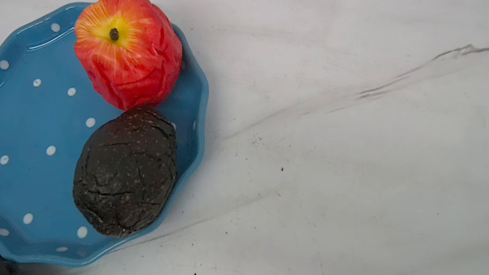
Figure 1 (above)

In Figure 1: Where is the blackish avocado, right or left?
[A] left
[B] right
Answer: A
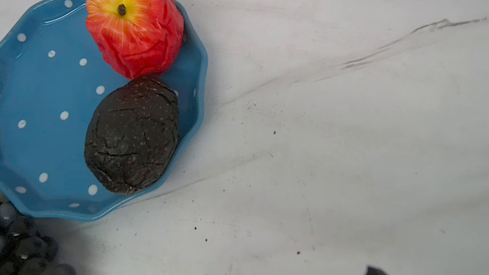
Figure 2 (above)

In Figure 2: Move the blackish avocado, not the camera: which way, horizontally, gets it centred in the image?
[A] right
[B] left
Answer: A
